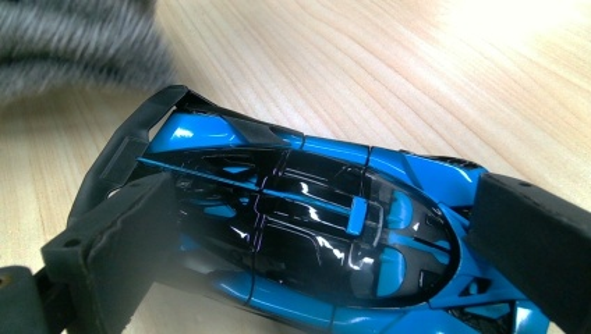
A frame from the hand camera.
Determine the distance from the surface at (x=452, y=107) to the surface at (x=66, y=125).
My estimate is 195 mm.

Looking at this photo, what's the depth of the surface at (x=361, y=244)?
Close to 86 mm.

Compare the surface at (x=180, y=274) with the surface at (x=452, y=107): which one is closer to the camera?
That would be the surface at (x=180, y=274).

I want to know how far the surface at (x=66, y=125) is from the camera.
Around 156 mm.

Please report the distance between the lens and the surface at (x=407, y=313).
Maybe 83 mm.

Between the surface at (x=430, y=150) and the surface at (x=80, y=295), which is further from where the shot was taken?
The surface at (x=430, y=150) is deeper.

